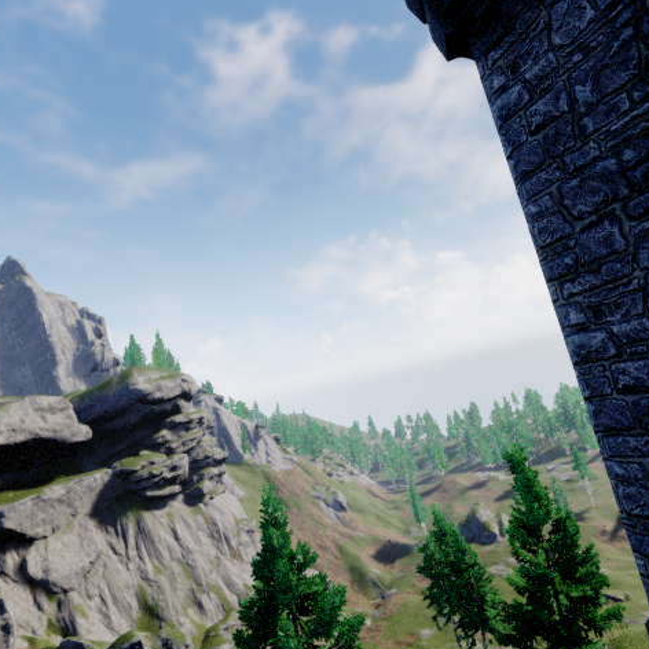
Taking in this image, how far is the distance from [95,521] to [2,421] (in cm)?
1915

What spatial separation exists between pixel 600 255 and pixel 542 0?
15.4 ft

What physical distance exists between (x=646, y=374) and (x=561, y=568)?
1079cm

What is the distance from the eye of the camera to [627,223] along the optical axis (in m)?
6.92

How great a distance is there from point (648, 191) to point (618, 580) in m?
77.6

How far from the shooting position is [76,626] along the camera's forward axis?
176ft

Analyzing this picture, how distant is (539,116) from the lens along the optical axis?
802 cm

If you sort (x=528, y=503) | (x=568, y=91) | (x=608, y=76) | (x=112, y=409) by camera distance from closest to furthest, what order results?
(x=608, y=76), (x=568, y=91), (x=528, y=503), (x=112, y=409)

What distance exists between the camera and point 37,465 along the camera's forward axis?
65.3 metres

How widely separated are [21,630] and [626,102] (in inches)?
2709

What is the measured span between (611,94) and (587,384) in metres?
4.90

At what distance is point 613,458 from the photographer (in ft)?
25.1

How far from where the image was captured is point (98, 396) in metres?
75.1

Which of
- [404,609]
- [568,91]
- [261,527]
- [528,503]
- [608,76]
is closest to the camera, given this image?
[608,76]

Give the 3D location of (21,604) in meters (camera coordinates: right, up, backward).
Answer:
(-35.08, -32.39, -52.62)

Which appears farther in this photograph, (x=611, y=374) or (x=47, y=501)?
(x=47, y=501)

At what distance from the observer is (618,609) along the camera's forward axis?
14.9 metres

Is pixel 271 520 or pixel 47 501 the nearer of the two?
pixel 271 520

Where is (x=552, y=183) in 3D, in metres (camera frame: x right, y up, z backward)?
(4.21, 2.61, -7.97)

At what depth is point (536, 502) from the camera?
1519 cm

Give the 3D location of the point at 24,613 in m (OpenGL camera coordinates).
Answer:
(-34.31, -33.07, -51.96)

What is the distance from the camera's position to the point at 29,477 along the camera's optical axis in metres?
63.8

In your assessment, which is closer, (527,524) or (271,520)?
(271,520)
